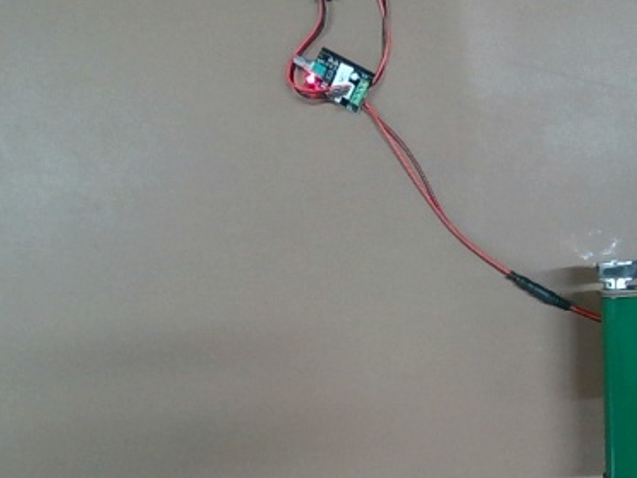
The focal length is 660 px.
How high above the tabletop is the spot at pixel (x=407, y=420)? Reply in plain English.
Relative to the tabletop, the height of the spot at pixel (x=407, y=420) is 0.0 centimetres.
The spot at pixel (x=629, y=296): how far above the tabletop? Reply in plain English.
Measured up from the tabletop, the spot at pixel (x=629, y=296) is at 6.8 centimetres.
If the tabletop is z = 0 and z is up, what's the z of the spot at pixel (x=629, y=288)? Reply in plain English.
Measured up from the tabletop, the spot at pixel (x=629, y=288) is at 6.2 centimetres.
